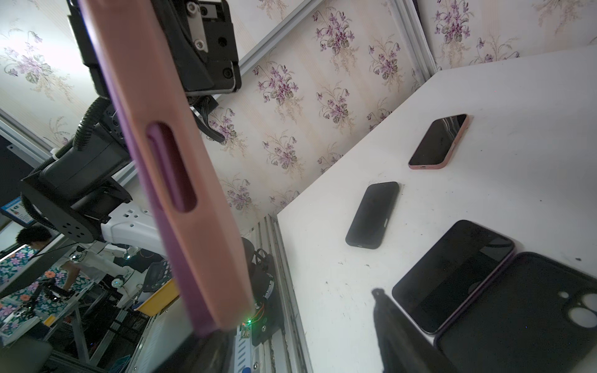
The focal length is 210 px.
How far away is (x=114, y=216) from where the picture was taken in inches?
14.72

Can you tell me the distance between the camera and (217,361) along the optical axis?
0.077 meters

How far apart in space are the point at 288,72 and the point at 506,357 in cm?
69.5

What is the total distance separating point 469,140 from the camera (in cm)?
40.6

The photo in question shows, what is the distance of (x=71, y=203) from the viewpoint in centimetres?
34.7

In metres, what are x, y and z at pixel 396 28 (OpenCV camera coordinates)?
(0.311, -0.473, 0.677)

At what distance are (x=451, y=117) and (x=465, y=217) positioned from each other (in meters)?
0.260

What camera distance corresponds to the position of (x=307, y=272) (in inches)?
17.25

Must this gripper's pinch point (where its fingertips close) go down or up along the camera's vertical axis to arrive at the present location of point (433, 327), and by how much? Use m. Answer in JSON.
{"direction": "down", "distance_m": 0.103}

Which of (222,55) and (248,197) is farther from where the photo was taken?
(248,197)

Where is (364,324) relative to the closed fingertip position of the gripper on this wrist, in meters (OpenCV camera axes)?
(0.090, 0.134, 0.202)

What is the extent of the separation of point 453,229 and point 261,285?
36.2cm

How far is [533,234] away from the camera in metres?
0.247

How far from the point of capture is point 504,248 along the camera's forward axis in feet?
0.816

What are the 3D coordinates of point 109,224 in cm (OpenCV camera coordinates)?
(-33.7, 6.4, 36.9)

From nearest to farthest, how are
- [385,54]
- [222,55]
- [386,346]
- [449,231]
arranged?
[386,346]
[222,55]
[449,231]
[385,54]

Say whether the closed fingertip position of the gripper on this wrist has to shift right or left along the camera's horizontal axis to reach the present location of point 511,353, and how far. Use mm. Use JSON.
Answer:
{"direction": "right", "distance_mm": 196}

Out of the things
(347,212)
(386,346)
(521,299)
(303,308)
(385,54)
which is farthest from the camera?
(385,54)

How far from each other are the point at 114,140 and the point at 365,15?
2.370ft

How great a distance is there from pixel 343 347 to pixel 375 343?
49mm

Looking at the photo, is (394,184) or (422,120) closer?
(394,184)

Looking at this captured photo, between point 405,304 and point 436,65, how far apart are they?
2.446 feet

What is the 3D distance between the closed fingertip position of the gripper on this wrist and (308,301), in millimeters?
328

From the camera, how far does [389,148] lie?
561 mm

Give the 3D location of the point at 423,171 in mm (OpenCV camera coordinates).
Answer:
(250, -26, 425)

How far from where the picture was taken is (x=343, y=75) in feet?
2.257

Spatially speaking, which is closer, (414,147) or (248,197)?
(414,147)
